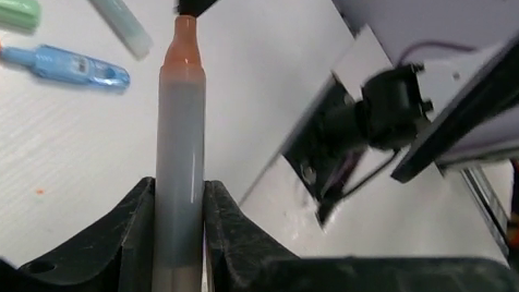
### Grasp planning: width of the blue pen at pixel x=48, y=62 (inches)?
1.0 inches

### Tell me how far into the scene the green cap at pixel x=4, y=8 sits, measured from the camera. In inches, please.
12.9 inches

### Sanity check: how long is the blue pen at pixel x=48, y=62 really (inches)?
4.3 inches

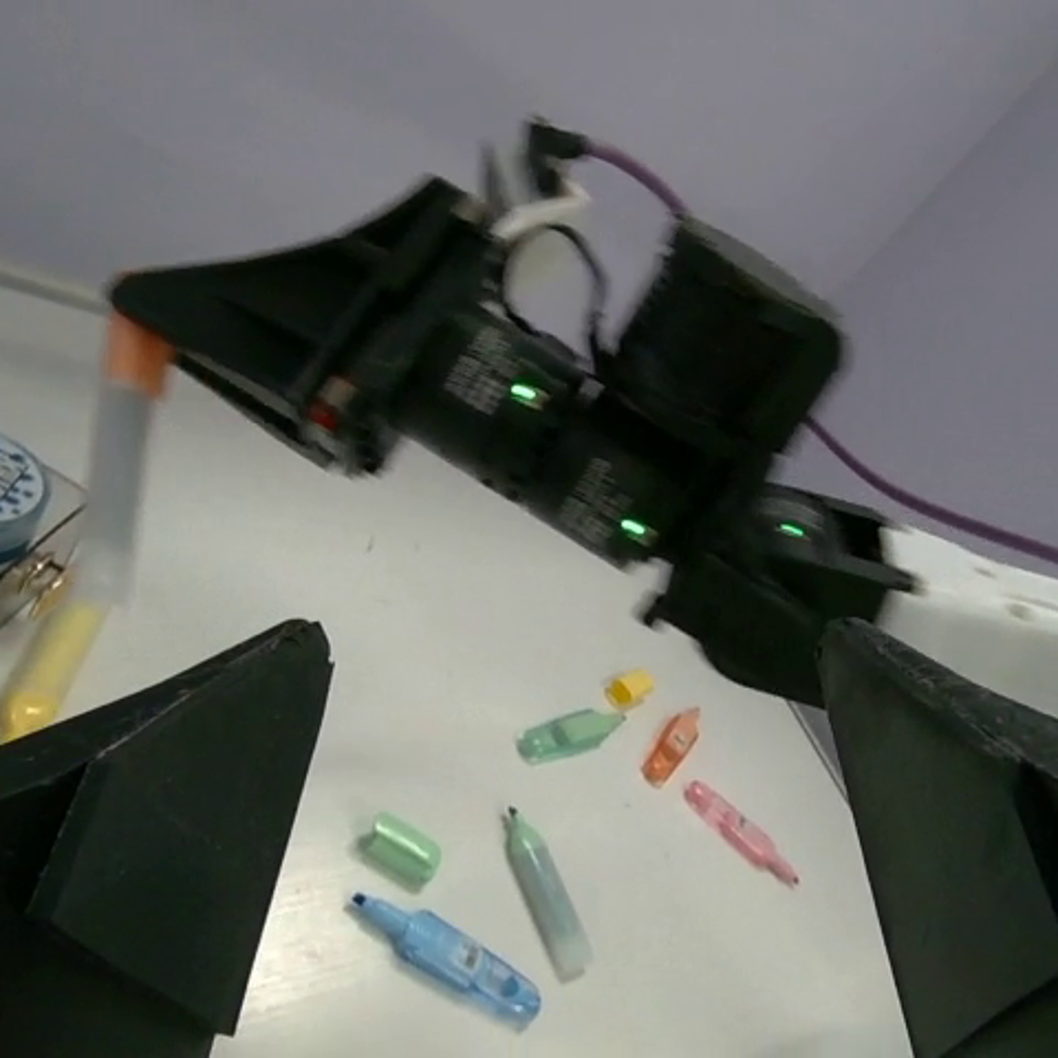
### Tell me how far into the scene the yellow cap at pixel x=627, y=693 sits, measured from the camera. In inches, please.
27.4 inches

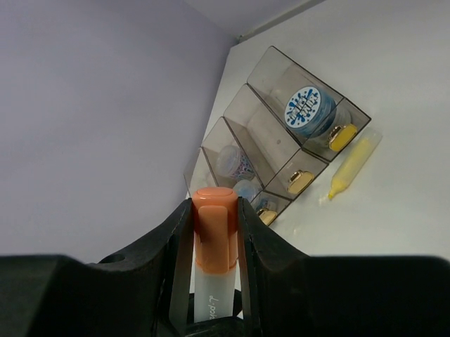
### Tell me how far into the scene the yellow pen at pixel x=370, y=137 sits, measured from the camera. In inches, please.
13.5 inches

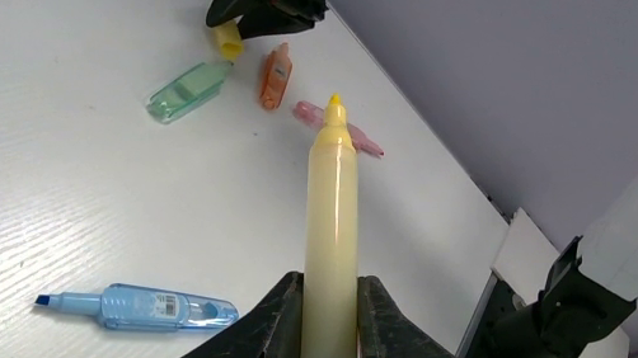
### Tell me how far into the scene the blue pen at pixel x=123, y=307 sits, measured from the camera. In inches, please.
11.1 inches

